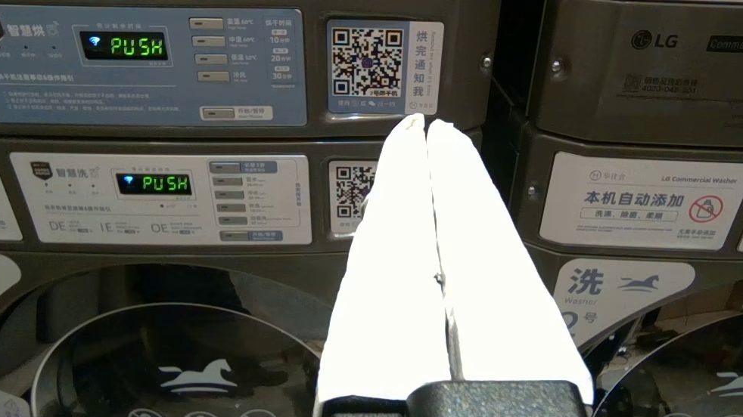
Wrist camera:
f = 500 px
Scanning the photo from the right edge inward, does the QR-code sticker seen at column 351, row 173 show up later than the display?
no
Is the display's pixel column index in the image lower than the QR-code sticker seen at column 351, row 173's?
yes
